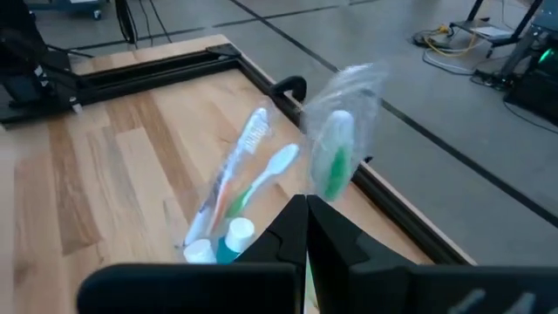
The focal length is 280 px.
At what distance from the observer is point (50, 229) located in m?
0.330

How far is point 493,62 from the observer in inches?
111.06

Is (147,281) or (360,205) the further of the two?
(360,205)

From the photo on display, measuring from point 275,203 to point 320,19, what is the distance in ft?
11.242

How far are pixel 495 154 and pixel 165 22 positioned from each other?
10.443ft

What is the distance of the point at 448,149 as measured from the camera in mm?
1821

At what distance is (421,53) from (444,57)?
0.743 feet

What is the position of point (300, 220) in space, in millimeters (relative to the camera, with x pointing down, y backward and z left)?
(18, -81, -6)

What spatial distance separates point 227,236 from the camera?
0.808 feet

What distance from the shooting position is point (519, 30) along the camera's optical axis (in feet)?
9.120

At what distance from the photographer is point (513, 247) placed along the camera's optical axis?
1.343 meters

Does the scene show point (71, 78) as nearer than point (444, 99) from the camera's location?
Yes

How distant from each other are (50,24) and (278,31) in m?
2.183

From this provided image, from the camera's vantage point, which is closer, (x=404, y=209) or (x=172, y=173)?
(x=404, y=209)

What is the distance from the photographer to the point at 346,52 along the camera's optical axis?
2.756 meters

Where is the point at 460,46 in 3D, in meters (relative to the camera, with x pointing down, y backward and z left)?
(-1.213, -3.042, -1.979)

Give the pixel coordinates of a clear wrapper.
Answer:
(336, 148)

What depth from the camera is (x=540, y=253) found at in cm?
133.1
